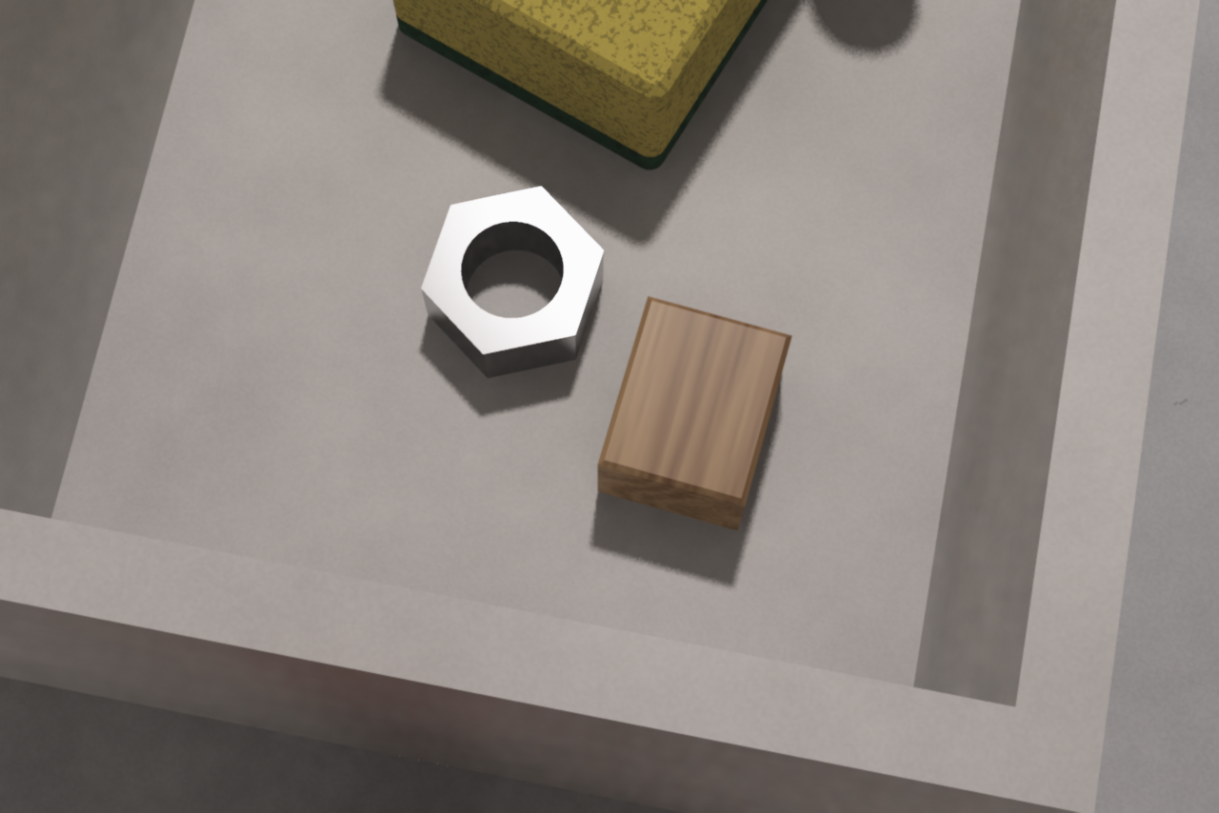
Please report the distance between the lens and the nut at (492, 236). 41.9 centimetres
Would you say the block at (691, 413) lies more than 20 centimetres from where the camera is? yes
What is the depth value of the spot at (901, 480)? 41.6 centimetres
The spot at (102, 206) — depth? 40.8 centimetres
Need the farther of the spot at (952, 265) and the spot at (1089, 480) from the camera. the spot at (952, 265)
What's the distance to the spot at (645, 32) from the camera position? 40.0 centimetres
